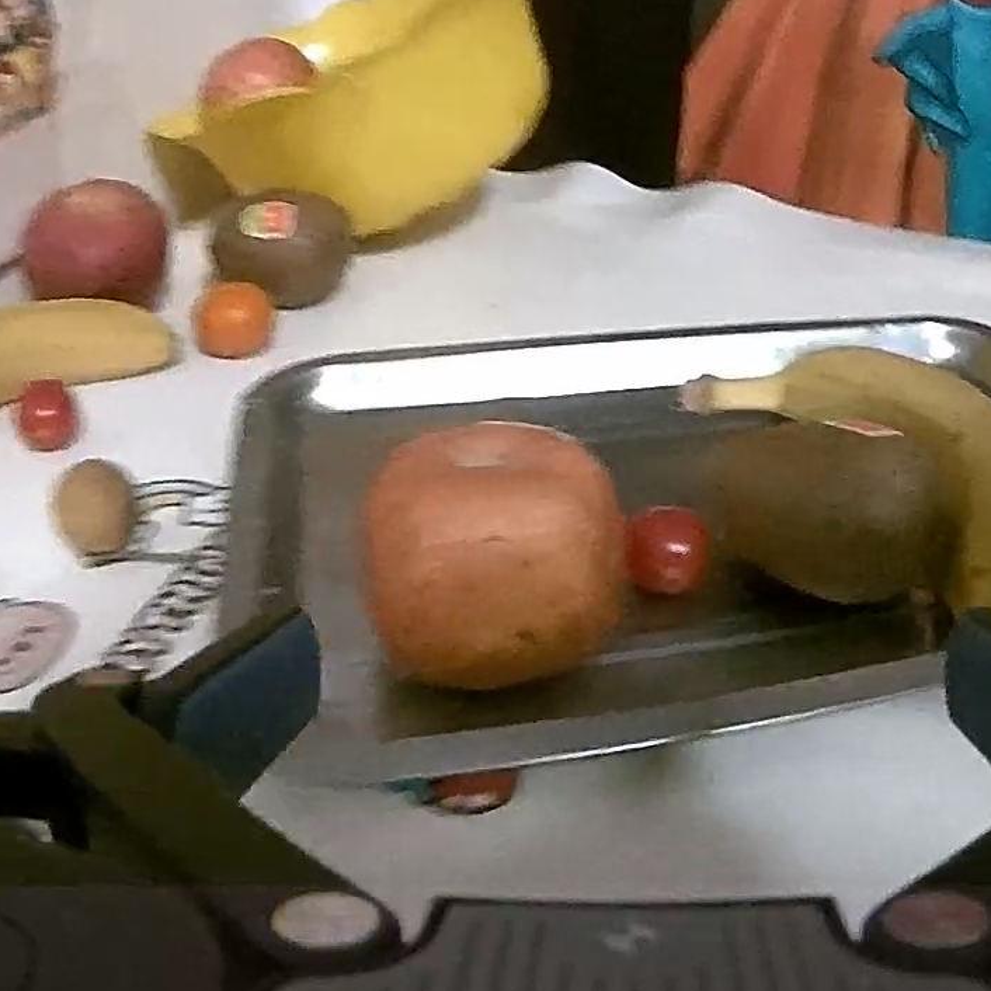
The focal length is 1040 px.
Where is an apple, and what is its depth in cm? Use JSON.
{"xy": [494, 580], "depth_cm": 22.3}
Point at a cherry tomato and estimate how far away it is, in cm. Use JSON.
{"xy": [666, 542], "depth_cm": 28.0}
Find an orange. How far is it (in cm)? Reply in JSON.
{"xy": [229, 313], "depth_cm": 39.3}
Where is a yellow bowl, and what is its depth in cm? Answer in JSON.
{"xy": [431, 66], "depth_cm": 44.5}
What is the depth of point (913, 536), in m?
0.266
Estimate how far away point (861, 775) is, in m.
0.229
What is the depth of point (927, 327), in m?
0.431
